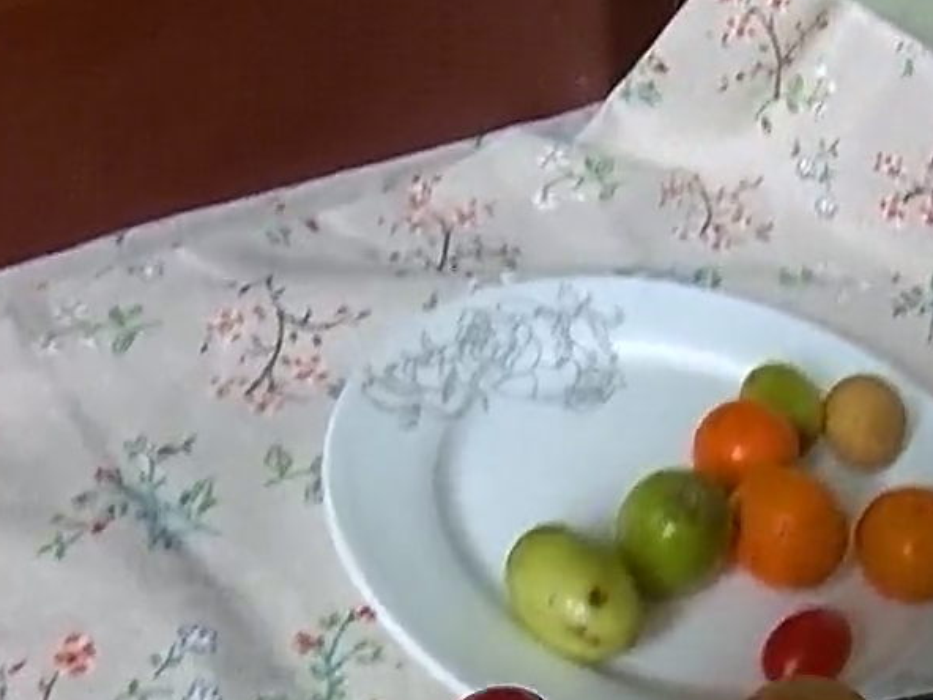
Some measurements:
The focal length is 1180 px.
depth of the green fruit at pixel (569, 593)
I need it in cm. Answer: 26.9 cm.
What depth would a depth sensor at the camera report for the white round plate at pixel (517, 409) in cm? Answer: 35.2 cm.
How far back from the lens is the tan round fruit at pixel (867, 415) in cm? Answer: 33.6 cm.
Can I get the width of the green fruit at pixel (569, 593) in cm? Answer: 3.5 cm.
